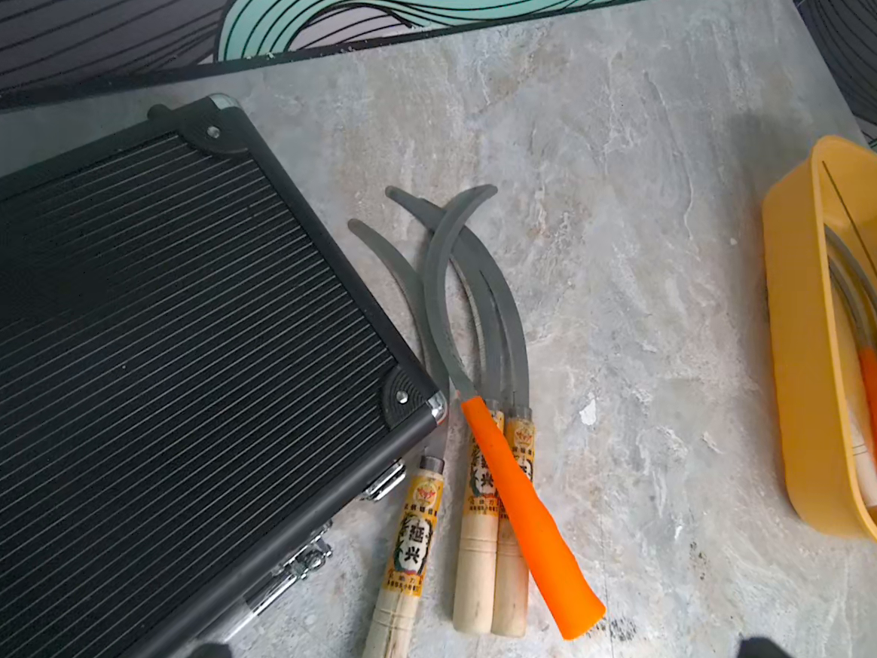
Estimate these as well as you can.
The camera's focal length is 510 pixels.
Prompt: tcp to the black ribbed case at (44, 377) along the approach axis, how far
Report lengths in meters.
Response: 0.13 m.

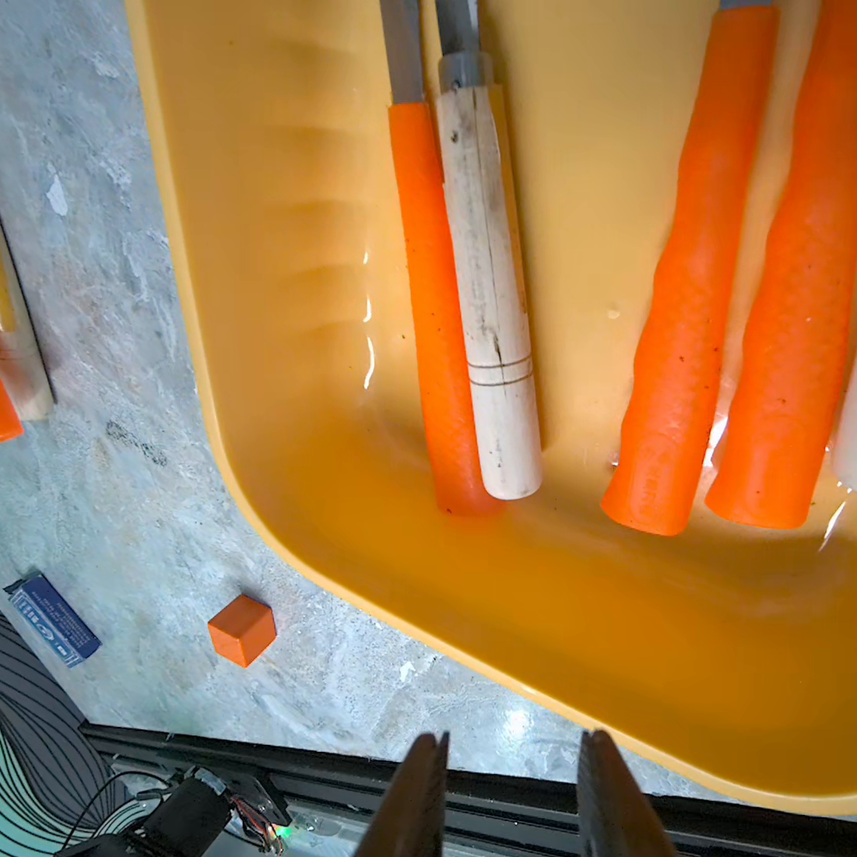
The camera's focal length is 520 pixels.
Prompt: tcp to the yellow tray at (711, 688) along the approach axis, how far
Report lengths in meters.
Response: 0.06 m.

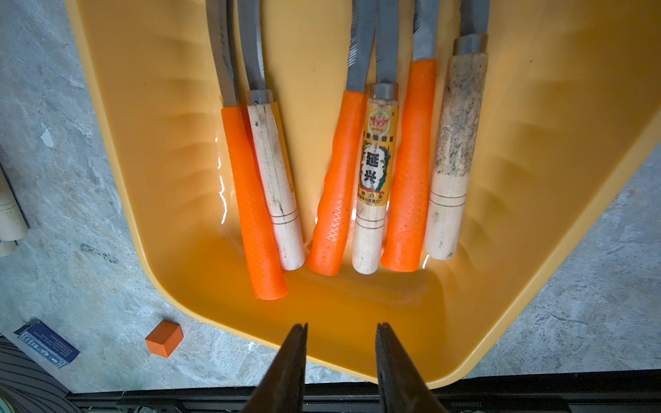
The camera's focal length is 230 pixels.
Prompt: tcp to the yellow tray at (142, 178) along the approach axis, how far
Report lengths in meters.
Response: 0.08 m.

